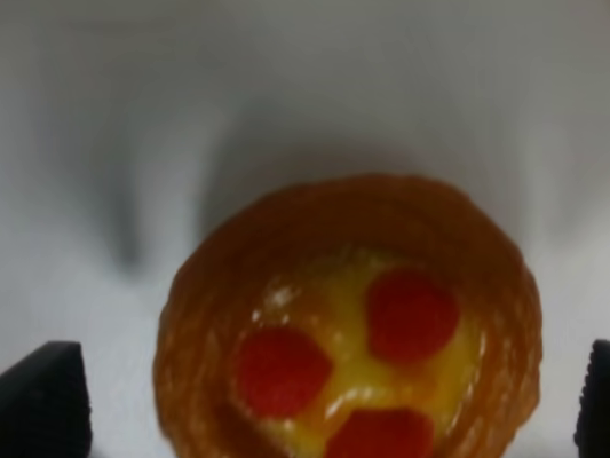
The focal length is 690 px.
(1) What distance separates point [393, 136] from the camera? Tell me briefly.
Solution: Close to 13.0cm.
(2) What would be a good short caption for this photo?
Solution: A glossy red-topped tart between gripper fingertips
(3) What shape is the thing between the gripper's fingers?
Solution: It is roughly round, with a raised rim around its edge.
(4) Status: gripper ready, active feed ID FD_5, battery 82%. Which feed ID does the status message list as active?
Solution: The active feed ID is FD_5.
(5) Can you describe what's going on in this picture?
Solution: A round, golden-brown pastry-like item with a yellow centre and red pieces on top sits on a pale, blurry surface. The dark tips of a gripper show at the lower left and right edges, on either side of it.
